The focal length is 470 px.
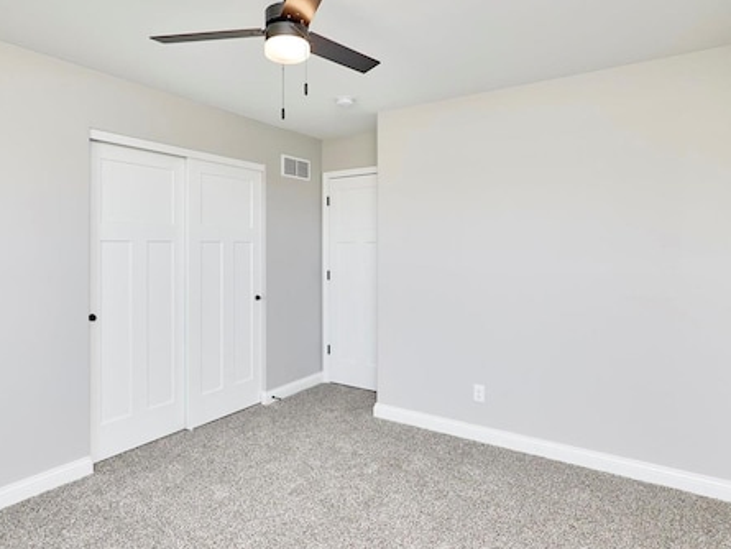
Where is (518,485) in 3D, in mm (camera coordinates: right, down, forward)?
(863, 1194, 2739)

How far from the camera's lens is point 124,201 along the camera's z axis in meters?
3.01

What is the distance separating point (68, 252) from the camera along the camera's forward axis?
2.69 metres

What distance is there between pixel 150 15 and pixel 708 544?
353cm

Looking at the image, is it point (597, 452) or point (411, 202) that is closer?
point (597, 452)

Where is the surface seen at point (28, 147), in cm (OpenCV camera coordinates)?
(-185, -70, 249)

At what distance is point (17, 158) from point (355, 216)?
2.70 metres

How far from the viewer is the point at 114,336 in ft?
9.84

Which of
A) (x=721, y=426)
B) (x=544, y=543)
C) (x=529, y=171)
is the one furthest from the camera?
(x=529, y=171)

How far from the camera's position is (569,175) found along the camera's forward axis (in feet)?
9.83

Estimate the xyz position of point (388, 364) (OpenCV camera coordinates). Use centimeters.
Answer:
(18, 71, 376)

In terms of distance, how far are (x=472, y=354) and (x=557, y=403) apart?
0.62 metres

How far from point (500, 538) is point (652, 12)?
8.33ft

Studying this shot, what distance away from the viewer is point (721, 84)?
8.33ft

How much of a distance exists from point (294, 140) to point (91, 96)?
1851 millimetres

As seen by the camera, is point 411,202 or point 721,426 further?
point 411,202

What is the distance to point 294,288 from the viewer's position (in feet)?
14.3

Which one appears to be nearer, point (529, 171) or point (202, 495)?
point (202, 495)

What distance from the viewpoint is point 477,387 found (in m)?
3.38

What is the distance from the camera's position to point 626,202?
2.82 m

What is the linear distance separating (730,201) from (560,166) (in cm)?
89

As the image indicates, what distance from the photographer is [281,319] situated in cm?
424

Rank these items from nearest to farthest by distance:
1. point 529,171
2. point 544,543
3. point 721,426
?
point 544,543 → point 721,426 → point 529,171
